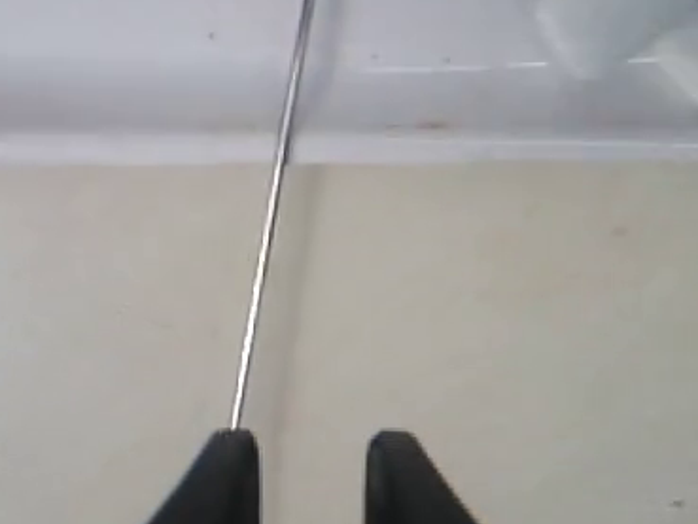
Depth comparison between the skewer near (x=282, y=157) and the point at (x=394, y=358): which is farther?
the point at (x=394, y=358)
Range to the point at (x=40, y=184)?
around 8.0 inches
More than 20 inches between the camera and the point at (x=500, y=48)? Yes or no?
no
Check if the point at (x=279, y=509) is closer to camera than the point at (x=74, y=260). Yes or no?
no
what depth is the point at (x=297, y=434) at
around 9.6 inches
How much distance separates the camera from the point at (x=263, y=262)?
around 8.6 inches
